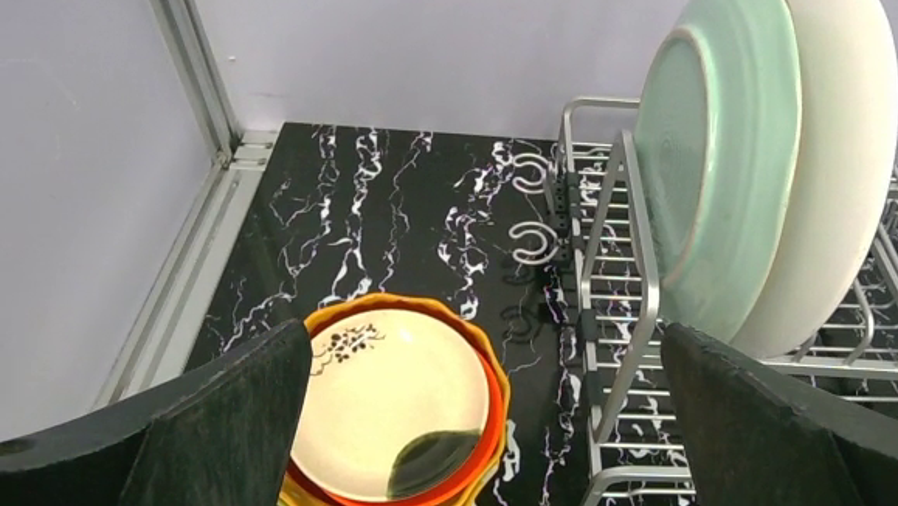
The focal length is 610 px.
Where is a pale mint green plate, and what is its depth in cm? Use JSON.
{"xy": [718, 117], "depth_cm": 25.1}
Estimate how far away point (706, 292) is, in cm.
27.2
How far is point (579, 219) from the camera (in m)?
0.58
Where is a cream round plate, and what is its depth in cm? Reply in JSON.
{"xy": [394, 413], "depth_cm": 45.0}
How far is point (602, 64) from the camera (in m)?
0.67
